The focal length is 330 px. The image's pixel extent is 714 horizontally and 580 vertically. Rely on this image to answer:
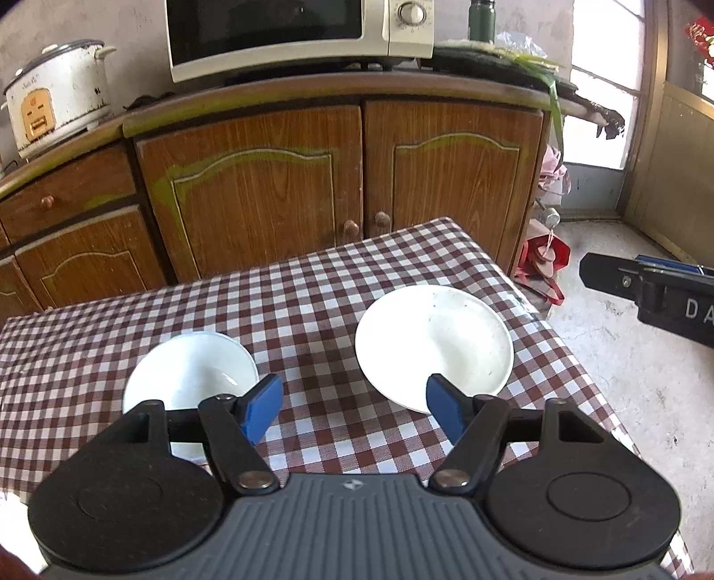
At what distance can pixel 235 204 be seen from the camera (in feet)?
1.683

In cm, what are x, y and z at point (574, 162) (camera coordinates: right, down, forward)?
(114.5, -73.6, 134.6)

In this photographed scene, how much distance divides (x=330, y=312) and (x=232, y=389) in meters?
0.153

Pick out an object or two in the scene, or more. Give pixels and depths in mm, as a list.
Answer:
- plate [433, 343]: 353 mm
- bowl [192, 372]: 293 mm
- red-and-white checked tablecloth [303, 312]: 399 mm

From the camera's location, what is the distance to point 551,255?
943 mm

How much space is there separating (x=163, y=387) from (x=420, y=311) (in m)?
0.276

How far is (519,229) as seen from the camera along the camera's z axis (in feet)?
2.236

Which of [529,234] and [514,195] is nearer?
[514,195]

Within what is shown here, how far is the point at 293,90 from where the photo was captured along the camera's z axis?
41.0 centimetres

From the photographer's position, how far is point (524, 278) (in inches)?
37.84

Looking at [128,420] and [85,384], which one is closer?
[128,420]

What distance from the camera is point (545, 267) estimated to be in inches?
37.27

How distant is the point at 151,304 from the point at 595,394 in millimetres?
589

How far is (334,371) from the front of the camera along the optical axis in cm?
34.0

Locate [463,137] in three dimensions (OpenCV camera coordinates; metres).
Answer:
(0.193, -0.295, 0.515)

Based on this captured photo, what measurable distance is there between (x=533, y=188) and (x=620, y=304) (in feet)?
2.700

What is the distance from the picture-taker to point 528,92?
18.14 inches

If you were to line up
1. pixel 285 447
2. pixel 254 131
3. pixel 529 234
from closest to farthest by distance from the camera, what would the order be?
pixel 285 447
pixel 254 131
pixel 529 234
